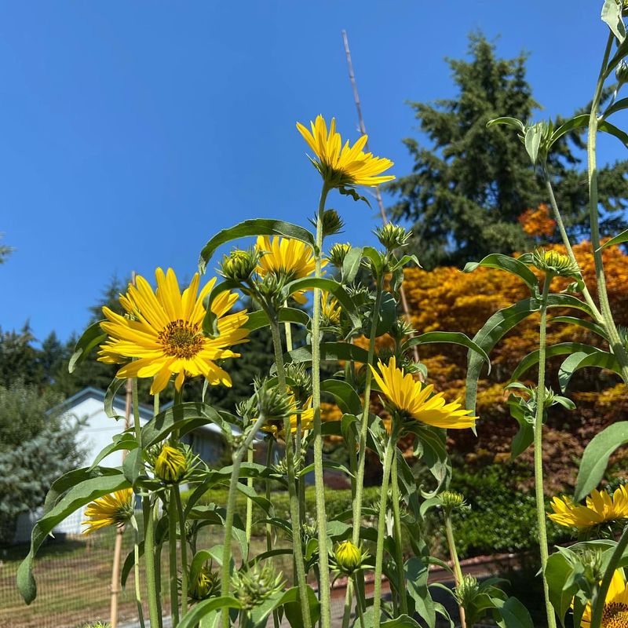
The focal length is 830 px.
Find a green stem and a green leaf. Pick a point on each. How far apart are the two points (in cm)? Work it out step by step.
Green stem: at (366, 411), depth ≈ 58.8 cm
Green leaf: at (59, 516), depth ≈ 57.4 cm
Offset in the image plane ≈ 22.6 cm
Depth offset = 58.8 − 57.4 = 1.4 cm
Total distance = √(offset in the image plane² + depth offset²) = √(22.6² + 1.4²) = 22.6 cm
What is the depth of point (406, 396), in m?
0.588
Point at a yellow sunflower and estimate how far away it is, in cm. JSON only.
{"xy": [170, 333], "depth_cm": 60.7}
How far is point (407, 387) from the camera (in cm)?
58.8
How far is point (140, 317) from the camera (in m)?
0.603
